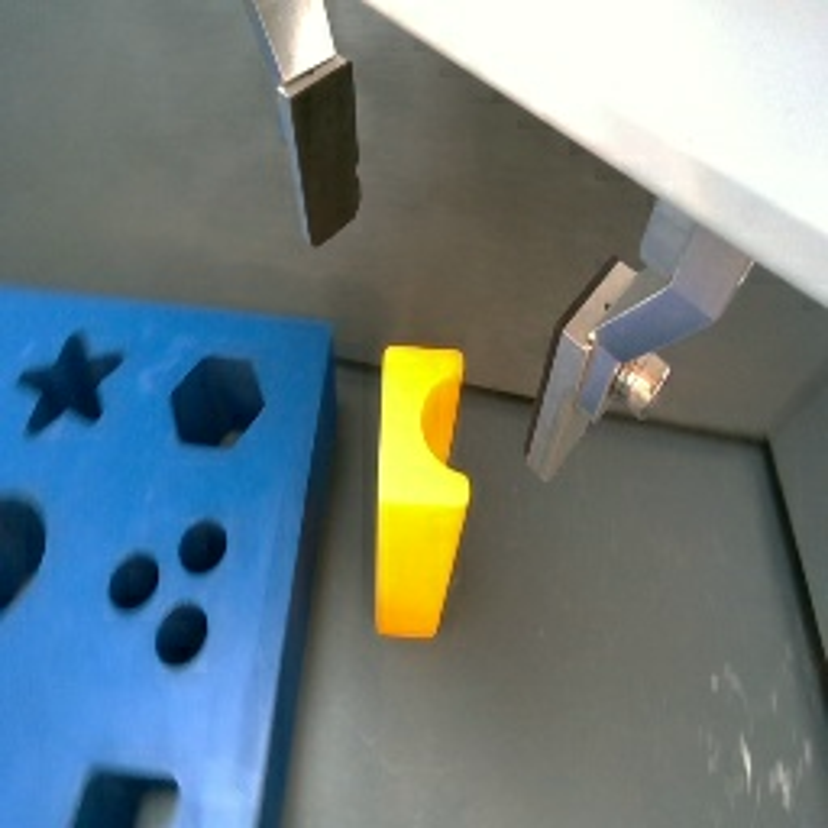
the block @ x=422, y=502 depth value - 157 millimetres.
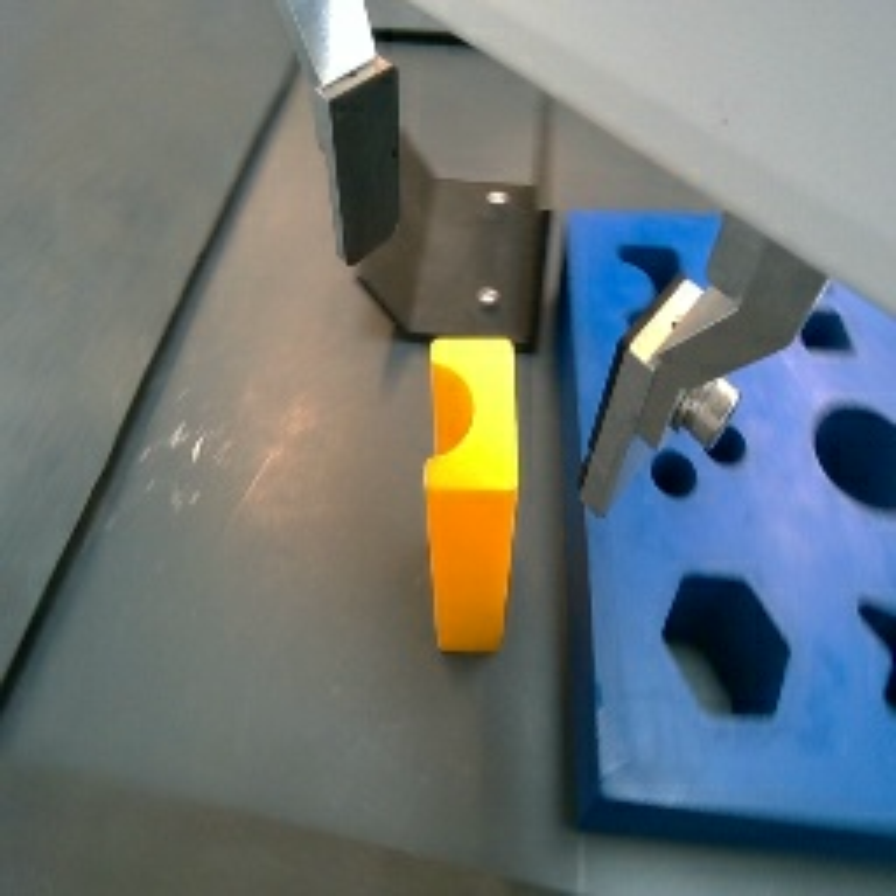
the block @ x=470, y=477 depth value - 167 millimetres.
